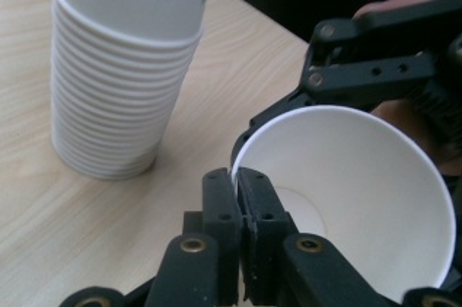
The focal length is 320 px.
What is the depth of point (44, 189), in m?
0.19
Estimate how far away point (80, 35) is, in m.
0.14
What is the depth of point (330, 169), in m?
0.12
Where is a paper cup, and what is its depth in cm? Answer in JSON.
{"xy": [362, 197], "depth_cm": 11.5}
